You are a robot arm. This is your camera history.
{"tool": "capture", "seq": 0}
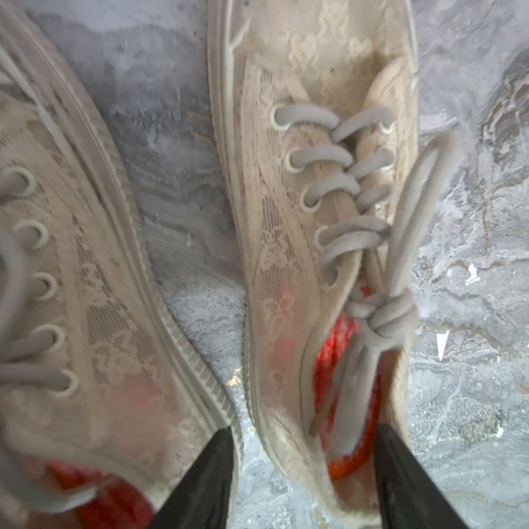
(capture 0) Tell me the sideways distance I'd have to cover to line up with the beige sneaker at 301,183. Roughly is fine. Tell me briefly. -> 1 mm to the left or so.
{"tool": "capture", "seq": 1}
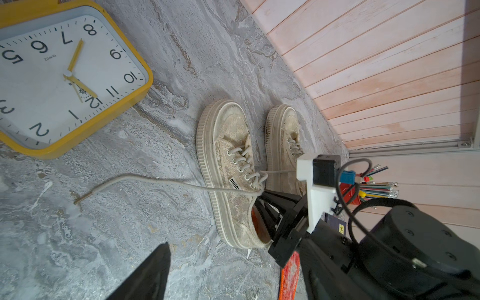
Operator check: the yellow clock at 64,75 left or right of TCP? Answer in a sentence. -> That's left.
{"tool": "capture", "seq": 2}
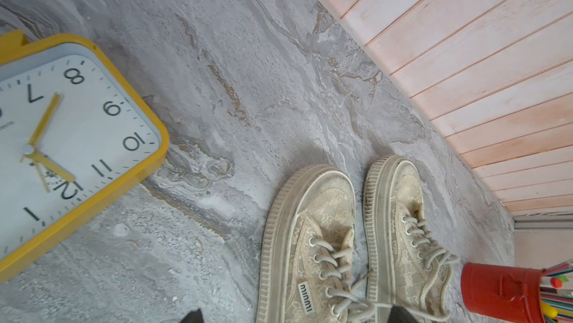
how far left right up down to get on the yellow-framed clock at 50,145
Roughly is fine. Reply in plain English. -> Needs 163 mm to the left and 35 mm up to point at the yellow-framed clock at 50,145.
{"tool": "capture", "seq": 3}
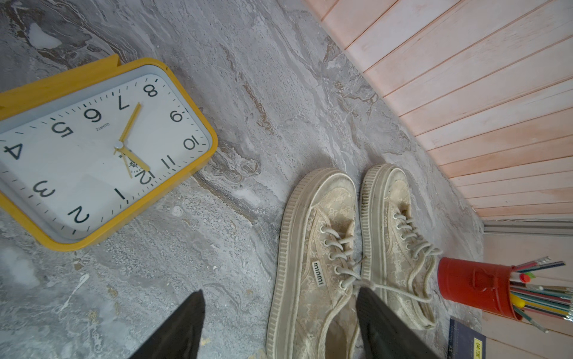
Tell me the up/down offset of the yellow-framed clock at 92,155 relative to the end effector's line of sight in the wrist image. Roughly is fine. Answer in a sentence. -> Offset is 35 mm up.
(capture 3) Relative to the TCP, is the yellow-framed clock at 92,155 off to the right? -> no
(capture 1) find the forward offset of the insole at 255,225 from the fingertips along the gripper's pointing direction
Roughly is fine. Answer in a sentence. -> The insole at 255,225 is 131 mm ahead.
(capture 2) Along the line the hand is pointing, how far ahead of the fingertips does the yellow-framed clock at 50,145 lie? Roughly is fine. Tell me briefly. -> About 91 mm, forward only.
